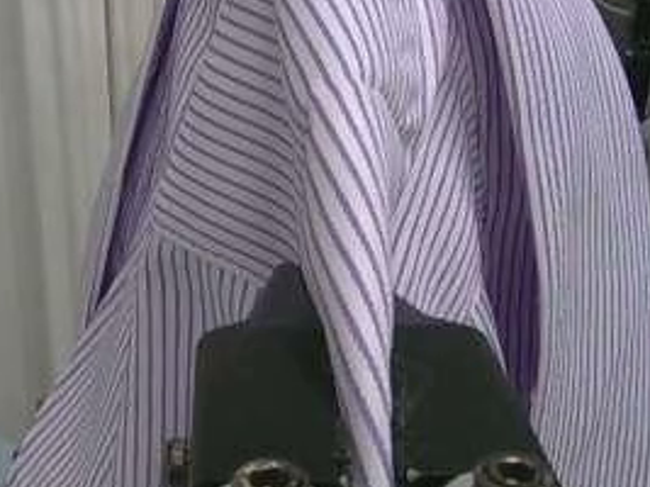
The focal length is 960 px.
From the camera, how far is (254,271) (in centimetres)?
20.3

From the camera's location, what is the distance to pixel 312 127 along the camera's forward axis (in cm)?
16.6

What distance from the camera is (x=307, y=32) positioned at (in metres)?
0.173

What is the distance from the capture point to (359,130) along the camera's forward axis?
0.545 feet

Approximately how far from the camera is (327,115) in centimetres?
16.6

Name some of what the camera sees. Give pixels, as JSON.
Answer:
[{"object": "fabric", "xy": [390, 91]}]
